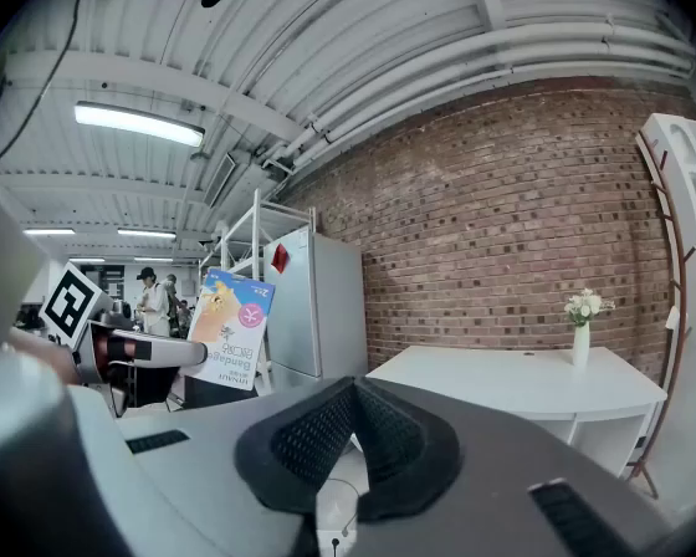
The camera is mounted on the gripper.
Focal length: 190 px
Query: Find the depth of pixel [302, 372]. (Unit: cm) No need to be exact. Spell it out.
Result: one hundred four centimetres
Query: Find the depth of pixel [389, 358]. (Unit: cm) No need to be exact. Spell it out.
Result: one hundred thirty-five centimetres
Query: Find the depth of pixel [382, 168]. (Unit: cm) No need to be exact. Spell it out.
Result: one hundred forty-seven centimetres
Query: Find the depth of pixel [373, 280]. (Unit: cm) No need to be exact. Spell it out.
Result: one hundred forty-eight centimetres
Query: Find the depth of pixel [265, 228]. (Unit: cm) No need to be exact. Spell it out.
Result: one hundred eighty-seven centimetres
